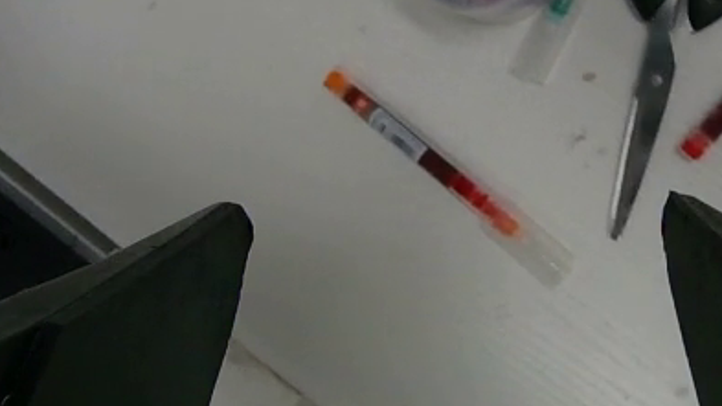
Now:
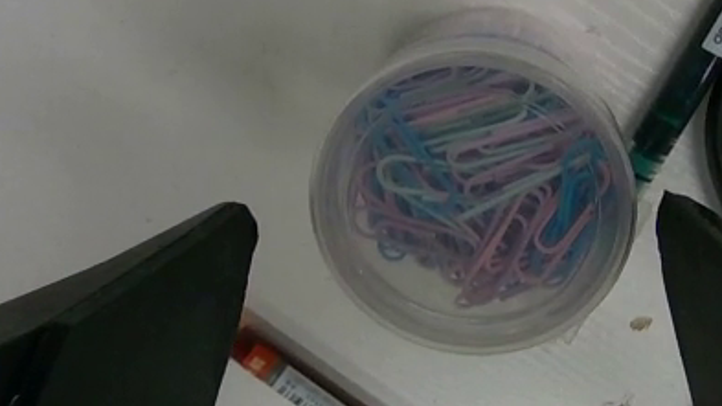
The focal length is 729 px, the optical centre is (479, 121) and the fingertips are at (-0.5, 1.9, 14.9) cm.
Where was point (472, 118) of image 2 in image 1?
out of view
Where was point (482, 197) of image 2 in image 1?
out of view
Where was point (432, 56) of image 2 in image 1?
out of view
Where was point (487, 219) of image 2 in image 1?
out of view
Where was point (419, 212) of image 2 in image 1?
out of view
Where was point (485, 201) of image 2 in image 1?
out of view
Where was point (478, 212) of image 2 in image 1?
out of view
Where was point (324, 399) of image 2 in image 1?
[397, 126]
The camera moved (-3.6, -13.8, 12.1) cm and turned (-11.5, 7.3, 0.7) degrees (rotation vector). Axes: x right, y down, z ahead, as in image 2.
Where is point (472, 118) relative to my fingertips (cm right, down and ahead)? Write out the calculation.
Match in image 1: out of view, so can't triangulate
Depth by eye ≈ 13.4 cm
Right of the camera = (x - centre x) × depth / focal length = (472 - 479) × 13.4 / 729 = -0.1 cm
Down from the camera = (y - centre y) × depth / focal length = (118 - 121) × 13.4 / 729 = -0.1 cm
From the fingertips = (right, down, depth) - fingertips = (-0.1, -0.1, 13.4) - (-0.5, 1.9, 14.9) = (0.4, -2.0, -1.5) cm
If I closed now, would that point be between the fingertips? no
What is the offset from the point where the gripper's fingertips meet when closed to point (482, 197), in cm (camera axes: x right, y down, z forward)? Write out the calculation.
Match in image 1: out of view, so can't triangulate
Depth by eye ≈ 13.9 cm
Right of the camera = (x - centre x) × depth / focal length = (482 - 479) × 13.9 / 729 = 0.1 cm
Down from the camera = (y - centre y) × depth / focal length = (197 - 121) × 13.9 / 729 = 1.4 cm
From the fingertips = (right, down, depth) - fingertips = (0.1, 1.4, 13.9) - (-0.5, 1.9, 14.9) = (0.6, -0.5, -1.0) cm
If I closed now, would that point be between the fingertips? maybe
